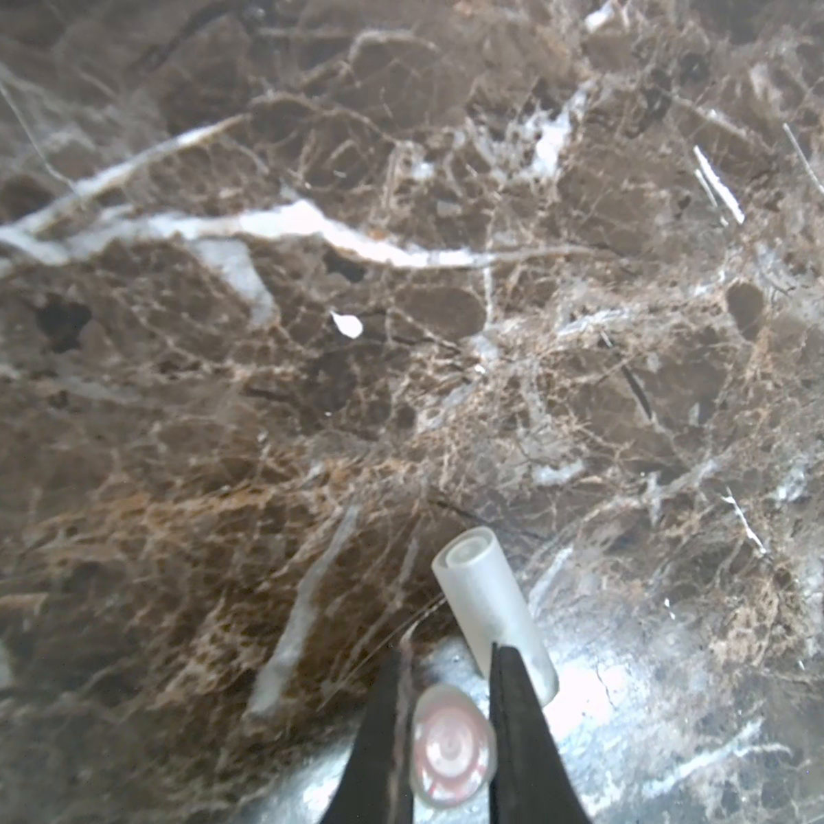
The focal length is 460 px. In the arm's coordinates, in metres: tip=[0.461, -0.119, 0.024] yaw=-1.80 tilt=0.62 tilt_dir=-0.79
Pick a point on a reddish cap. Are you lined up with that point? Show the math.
Reddish cap: pixel (450, 746)
Going straight down, the gripper lands at: (434, 651)
Offset right in the image: about -0.010 m (as if seen from straight overhead; perspective puts the point's pixel right of the landing spot)
Offset up in the image: about 0.003 m
Image right, in the arm's axes = (cos(yaw), sin(yaw)) = (cos(-1.80), sin(-1.80)) = (-0.227, -0.974)
Image up, in the arm's axes = (-sin(yaw), cos(yaw)) = (0.974, -0.227)
Move = offset right * image right + offset up * image up = -0.010 * (-0.227, -0.974) + 0.003 * (0.974, -0.227) = (0.005, 0.009) m
Target = tip + move = (0.461, -0.119) + (0.005, 0.009) = (0.466, -0.110) m
Distance to move = sqrt(0.005^2 + 0.009^2) = 0.010 m
Lined up (within 0.02 m)? 0.010 < 0.02, so yes
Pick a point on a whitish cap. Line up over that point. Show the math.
Whitish cap: pixel (492, 614)
Going straight down, the gripper lands at: (434, 651)
Offset right in the image: about 0.009 m
Offset up in the image: about 0.011 m
Image right, in the arm's axes = (cos(yaw), sin(yaw)) = (cos(-1.80), sin(-1.80)) = (-0.227, -0.974)
Image up, in the arm's axes = (-sin(yaw), cos(yaw)) = (0.974, -0.227)
Move = offset right * image right + offset up * image up = 0.009 * (-0.227, -0.974) + 0.011 * (0.974, -0.227) = (0.009, -0.011) m
Target = tip + move = (0.461, -0.119) + (0.009, -0.011) = (0.470, -0.130) m
Distance to move = sqrt(0.009^2 + (-0.011)^2) = 0.014 m
Lined up before moving (within 0.02 m)? 0.014 < 0.02, so yes
